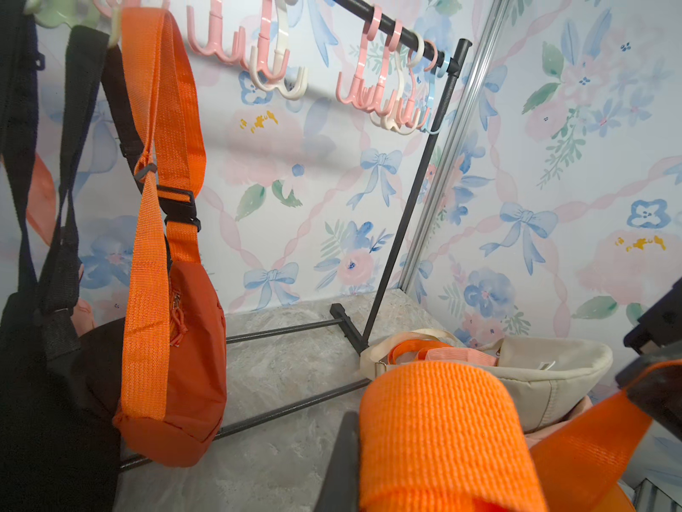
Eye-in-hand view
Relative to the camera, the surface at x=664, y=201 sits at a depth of 0.500 metres.
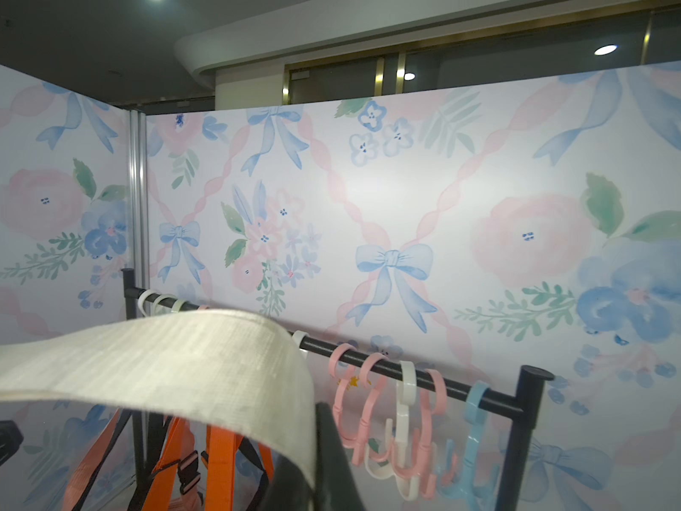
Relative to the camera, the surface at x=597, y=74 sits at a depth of 0.437 metres.
